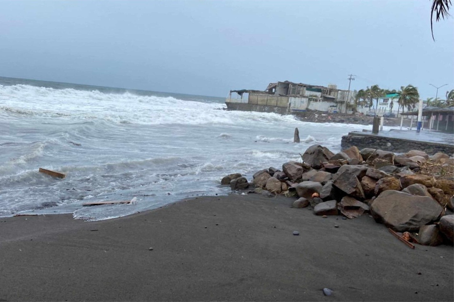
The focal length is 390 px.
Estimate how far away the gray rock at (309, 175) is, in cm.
893.4
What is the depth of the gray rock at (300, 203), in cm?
730.1
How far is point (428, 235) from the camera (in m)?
5.219
